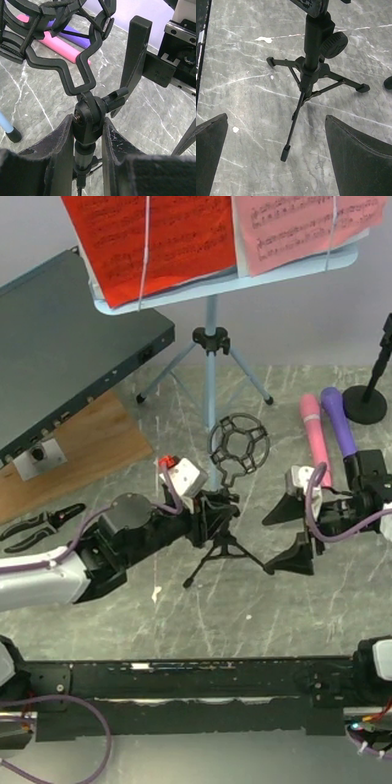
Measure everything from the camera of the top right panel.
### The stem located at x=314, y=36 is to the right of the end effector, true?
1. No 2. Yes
2

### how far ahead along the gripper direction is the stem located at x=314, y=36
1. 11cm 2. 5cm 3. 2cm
2

